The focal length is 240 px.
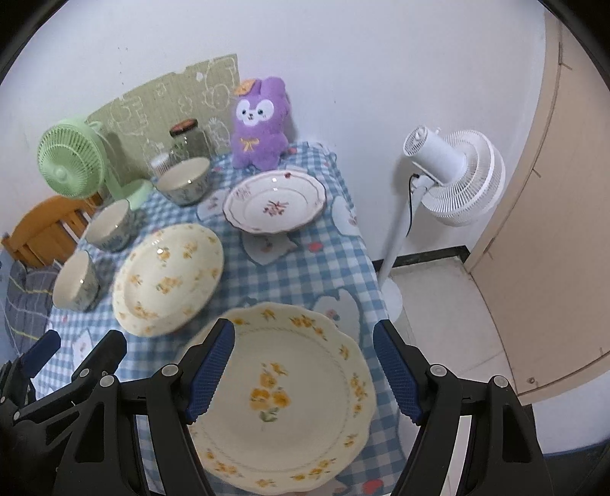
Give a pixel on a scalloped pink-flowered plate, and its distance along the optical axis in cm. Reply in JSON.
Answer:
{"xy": [274, 206], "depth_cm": 41.5}

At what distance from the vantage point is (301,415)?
0.661ft

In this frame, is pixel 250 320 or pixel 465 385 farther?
pixel 250 320

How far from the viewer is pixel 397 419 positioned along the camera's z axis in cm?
20.1

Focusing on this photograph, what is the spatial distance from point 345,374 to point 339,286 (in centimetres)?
12.4

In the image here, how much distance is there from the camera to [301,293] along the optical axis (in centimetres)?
30.8

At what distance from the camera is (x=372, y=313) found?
283mm

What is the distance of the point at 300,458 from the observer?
16.8 cm

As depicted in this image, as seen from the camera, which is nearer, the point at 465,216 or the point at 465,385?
the point at 465,385

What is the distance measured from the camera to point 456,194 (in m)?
0.476

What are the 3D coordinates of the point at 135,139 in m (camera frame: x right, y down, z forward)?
(-0.464, -0.339, 0.457)

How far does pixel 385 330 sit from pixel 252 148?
480 millimetres

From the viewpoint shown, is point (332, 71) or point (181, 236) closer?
point (181, 236)

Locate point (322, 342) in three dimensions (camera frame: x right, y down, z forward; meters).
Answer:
(0.021, 0.087, 0.245)

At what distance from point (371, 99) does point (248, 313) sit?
59.5cm

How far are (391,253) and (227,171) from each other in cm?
58.9

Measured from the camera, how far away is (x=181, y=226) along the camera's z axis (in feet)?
1.198

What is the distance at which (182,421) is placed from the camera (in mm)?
52
